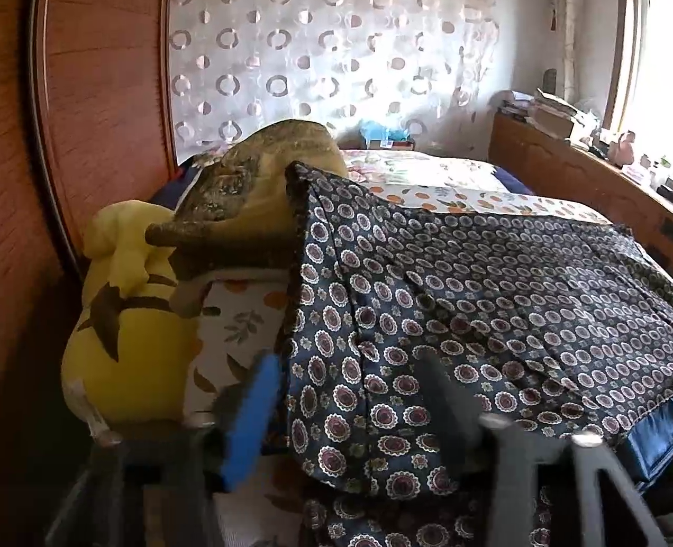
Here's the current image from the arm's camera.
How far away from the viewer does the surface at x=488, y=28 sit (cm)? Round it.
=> 165 centimetres
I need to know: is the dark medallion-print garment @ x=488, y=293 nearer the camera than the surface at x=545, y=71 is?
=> yes
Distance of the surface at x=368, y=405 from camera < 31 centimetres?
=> yes
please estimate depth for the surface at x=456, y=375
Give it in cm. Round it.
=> 18 centimetres
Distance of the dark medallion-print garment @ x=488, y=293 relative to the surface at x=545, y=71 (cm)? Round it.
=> 270 centimetres
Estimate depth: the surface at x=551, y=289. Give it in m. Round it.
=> 0.27 metres
